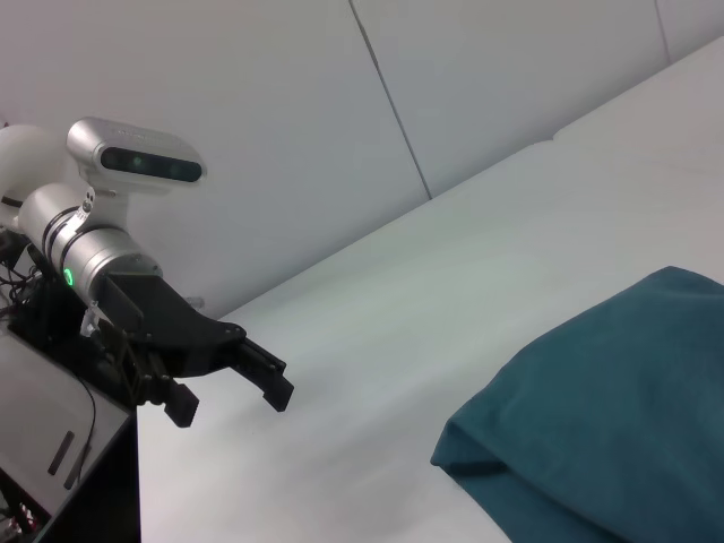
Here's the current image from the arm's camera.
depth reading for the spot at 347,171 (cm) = 84.3
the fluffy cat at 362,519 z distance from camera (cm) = Not in frame.
